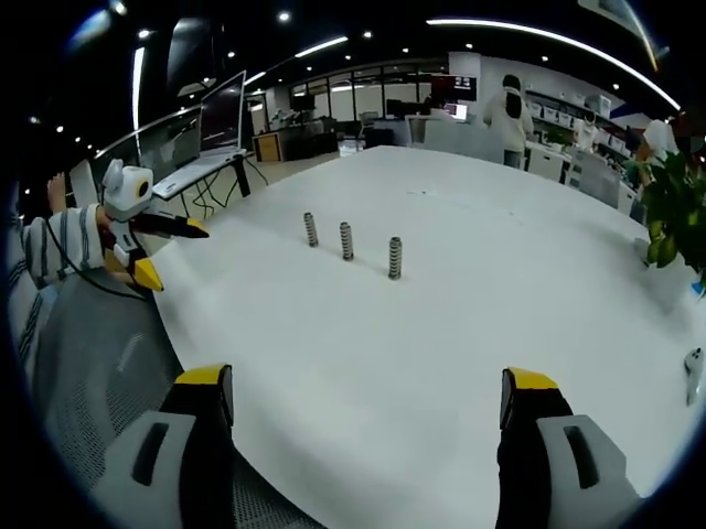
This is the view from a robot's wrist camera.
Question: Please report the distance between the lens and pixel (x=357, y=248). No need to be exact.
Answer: 15 inches

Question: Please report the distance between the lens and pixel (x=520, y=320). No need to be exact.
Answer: 9 inches

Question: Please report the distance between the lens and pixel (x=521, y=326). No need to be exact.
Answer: 9 inches

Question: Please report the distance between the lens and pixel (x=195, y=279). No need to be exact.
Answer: 13 inches

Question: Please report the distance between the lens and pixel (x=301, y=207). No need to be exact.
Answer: 20 inches

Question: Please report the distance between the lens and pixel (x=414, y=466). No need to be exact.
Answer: 5 inches

